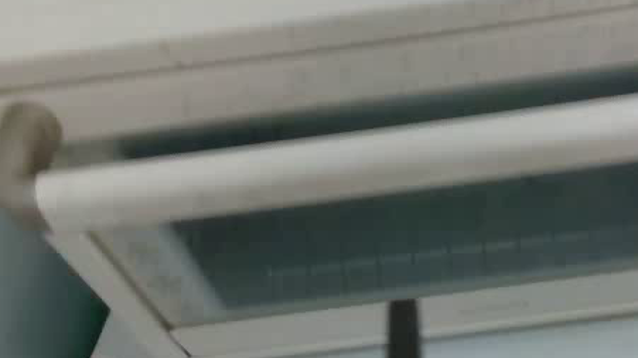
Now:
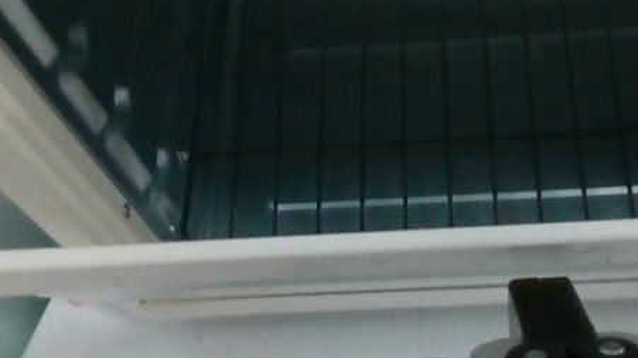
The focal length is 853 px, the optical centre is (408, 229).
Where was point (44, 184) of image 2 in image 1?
[102, 276]
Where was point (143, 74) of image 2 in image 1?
hidden
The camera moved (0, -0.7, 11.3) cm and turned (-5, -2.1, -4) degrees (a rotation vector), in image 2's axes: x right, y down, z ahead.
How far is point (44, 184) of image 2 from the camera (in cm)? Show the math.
Match in image 1: (102, 276)
Lens distortion: small
Corrected for the turn = (102, 276) rotated by (5, 2.1, 4) degrees = (137, 181)
Disparity in x = 137 - 44 = 93 px
Pixels from centre = 137 - 408 = -271 px
Depth = (focal length × move right - pixels from centre × move ahead) / disparity = (853 × 0 - (-271) × 11.3) / 93 = (0 - (-3062.3)) / 93 = 3062.3 / 93 = 32.9 cm
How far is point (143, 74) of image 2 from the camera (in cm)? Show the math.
Match in image 1: hidden, so can't triangulate
Depth ≈ 40.1 cm
